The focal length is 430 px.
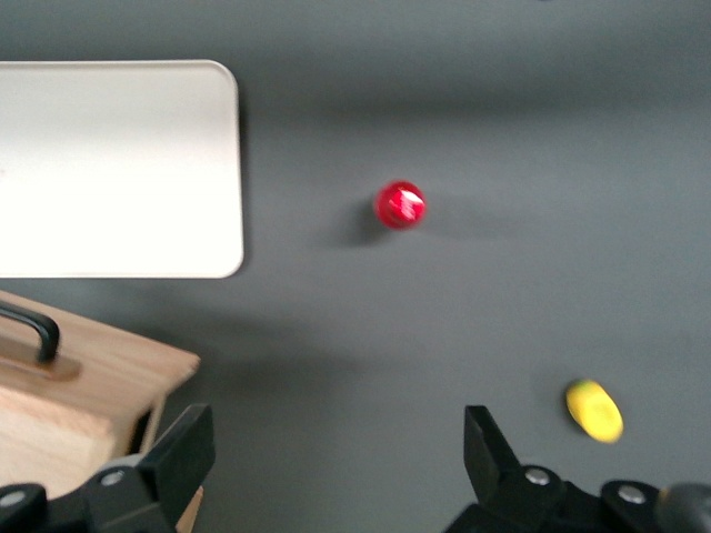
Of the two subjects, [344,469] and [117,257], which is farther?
[344,469]

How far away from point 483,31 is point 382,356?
445 mm

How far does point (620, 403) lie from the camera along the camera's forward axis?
60.1cm

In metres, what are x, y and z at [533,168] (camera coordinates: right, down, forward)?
(0.228, -0.130, 0.560)

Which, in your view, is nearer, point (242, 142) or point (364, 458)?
point (242, 142)

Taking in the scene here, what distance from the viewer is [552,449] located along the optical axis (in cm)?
60.8

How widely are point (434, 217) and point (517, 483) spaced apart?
492mm

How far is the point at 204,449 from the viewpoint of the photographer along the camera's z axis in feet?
0.444

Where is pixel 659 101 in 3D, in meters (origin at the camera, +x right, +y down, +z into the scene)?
(0.388, -0.216, 0.551)

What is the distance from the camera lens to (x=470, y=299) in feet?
1.905

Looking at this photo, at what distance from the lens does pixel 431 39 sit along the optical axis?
54.0 cm

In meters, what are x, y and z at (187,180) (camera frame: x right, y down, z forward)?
(-0.226, -0.113, 0.557)

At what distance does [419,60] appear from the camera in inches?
21.38

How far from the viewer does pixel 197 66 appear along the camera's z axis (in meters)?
0.539

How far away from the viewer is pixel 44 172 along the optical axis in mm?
554

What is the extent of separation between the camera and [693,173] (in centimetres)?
56.3

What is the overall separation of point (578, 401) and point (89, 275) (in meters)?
0.679

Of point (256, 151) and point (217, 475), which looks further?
point (217, 475)

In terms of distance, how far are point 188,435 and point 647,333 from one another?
0.647m

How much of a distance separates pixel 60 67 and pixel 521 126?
594 mm

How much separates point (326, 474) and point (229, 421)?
6.20 inches
